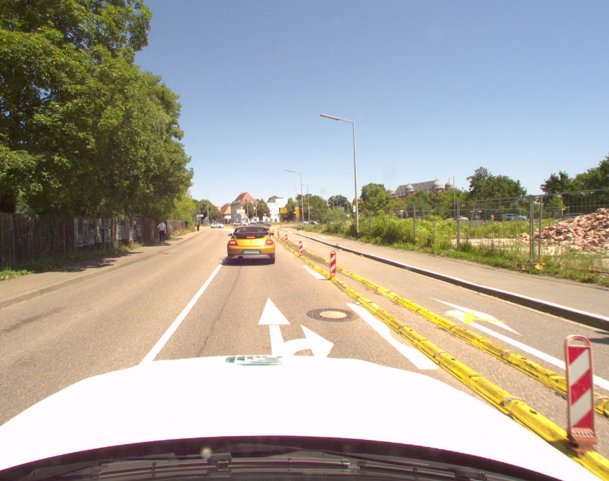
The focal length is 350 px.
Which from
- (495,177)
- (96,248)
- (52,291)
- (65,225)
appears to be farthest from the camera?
(495,177)

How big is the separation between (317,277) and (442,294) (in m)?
3.25

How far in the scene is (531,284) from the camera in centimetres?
871

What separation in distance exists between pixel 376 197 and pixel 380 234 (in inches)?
792

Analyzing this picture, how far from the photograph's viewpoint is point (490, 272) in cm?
1055

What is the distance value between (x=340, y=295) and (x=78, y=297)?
19.4ft

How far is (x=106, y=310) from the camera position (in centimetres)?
620

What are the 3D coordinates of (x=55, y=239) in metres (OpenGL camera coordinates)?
(-9.89, 0.03, -12.50)

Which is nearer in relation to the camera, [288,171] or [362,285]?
[362,285]

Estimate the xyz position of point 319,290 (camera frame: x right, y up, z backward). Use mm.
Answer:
(256, -1102, -8234)

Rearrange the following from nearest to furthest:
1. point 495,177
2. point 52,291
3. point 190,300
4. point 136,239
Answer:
point 190,300 → point 52,291 → point 136,239 → point 495,177

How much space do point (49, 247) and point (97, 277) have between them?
12.1ft

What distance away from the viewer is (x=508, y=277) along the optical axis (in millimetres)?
9653

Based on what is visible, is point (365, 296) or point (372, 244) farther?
point (372, 244)

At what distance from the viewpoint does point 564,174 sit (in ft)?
285

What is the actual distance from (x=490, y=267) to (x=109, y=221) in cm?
1733

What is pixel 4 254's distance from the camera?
32.0 feet

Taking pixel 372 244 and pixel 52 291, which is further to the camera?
pixel 372 244

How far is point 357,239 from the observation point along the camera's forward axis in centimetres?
2569

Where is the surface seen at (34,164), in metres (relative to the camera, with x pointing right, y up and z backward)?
(-7.38, 2.03, -8.44)

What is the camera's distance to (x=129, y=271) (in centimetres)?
1160

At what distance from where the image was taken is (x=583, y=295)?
7566 millimetres

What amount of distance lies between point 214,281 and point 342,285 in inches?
134
